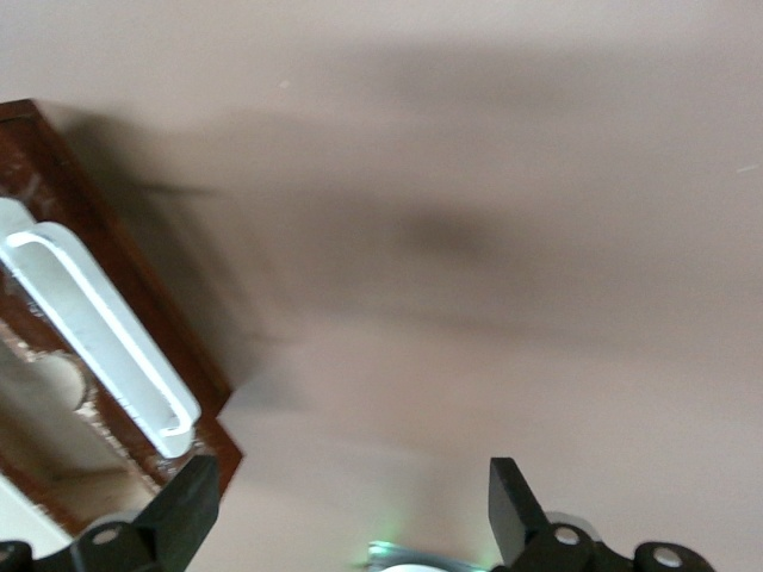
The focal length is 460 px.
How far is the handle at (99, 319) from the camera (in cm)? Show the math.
Actual size ≈ 4.4 cm
Opposite edges: (70, 344), (124, 299)
Apparent size = √((124 - 70)² + (344 - 299)²) = 70 px
Depth = focal length × actual size / apparent size = 460 × 4.4 / 70 = 28.9 cm
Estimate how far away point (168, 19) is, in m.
0.347
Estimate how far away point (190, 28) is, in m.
0.347
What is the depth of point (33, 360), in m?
0.309
